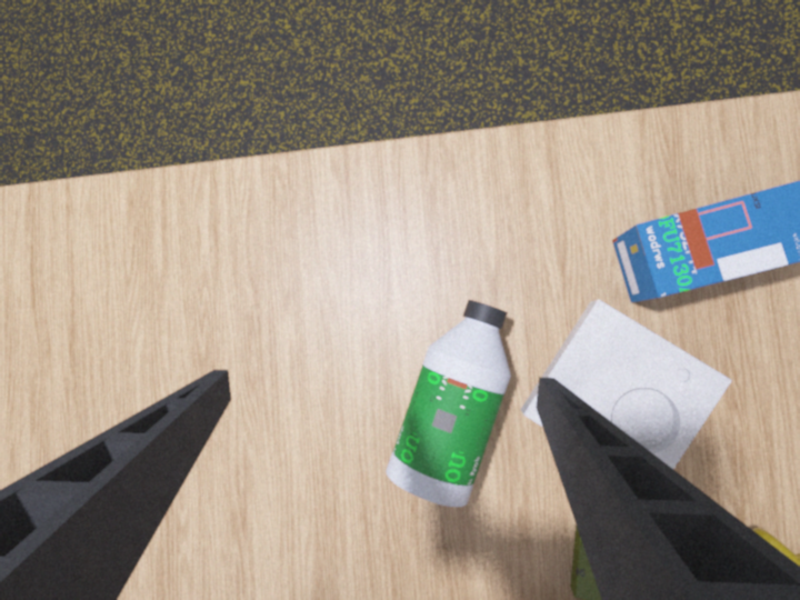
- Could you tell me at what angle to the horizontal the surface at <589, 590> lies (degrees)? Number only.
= 0
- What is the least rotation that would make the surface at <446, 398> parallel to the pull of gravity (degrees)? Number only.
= 77
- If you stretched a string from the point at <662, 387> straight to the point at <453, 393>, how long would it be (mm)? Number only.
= 151
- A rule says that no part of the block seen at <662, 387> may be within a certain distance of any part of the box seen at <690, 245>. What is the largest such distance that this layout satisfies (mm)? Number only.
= 15
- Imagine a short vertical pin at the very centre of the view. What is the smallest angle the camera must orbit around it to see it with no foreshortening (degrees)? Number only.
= 82
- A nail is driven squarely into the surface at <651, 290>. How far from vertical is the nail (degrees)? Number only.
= 89
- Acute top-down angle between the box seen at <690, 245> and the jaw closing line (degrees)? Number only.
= 16
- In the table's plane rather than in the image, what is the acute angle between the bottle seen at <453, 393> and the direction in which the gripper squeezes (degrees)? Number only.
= 72
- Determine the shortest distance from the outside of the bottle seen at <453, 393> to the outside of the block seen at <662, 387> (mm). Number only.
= 19
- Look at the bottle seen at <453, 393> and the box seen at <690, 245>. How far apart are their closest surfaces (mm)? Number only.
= 94
